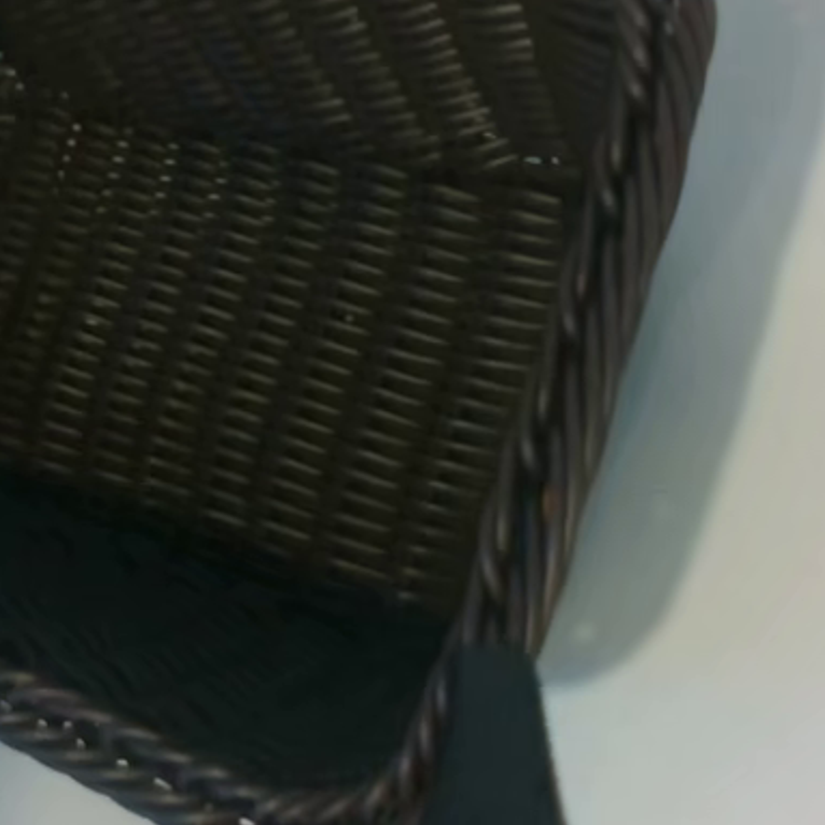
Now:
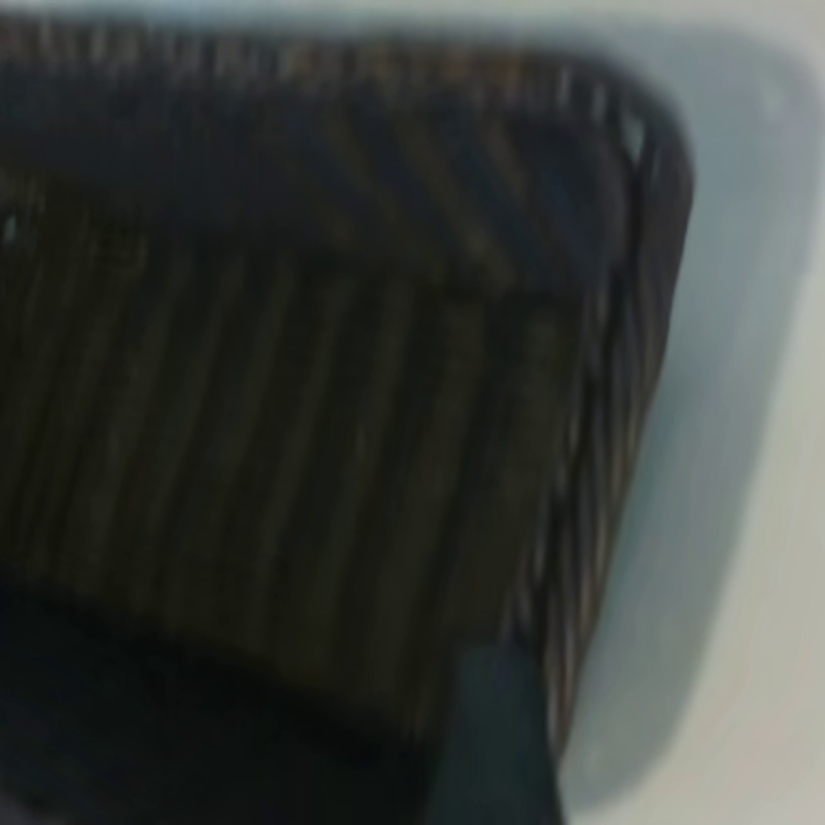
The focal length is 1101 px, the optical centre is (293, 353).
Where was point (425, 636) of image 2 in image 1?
[409, 509]
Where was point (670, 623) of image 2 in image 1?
[664, 495]
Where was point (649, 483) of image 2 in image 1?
[646, 356]
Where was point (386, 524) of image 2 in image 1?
[372, 398]
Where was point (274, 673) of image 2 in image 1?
[252, 547]
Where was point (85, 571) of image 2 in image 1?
[58, 450]
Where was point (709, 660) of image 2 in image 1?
[703, 530]
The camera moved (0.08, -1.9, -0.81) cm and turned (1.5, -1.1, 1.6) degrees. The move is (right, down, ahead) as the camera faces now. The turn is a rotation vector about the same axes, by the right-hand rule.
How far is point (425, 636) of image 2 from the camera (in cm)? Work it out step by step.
Same point in image 1: (409, 509)
Lens distortion: small
Without the rotation = (409, 509) rotated by (-1.5, 1.1, -1.6) degrees = (436, 535)
Parallax in y = 535 - 636 = -101 px
Pixels from centre = 535 - 353 = 182 px
Depth = (focal length × move down - pixels from centre × move ahead) / parallax = (1101 × (-1.9) - 182 × (-0.81)) / (-101) = (-2091.9 - (-147.42)) / (-101) = -1944.48 / (-101) = 19.3 cm
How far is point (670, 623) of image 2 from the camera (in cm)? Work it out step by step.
Same point in image 1: (664, 495)
Lens distortion: small
Without the rotation = (664, 495) rotated by (-1.5, 1.1, -1.6) degrees = (693, 515)
Parallax in y = 515 - 623 = -108 px
Pixels from centre = 515 - 353 = 162 px
Depth = (focal length × move down - pixels from centre × move ahead) / parallax = (1101 × (-1.9) - 162 × (-0.81)) / (-108) = (-2091.9 - (-131.22)) / (-108) = -1960.68 / (-108) = 18.2 cm
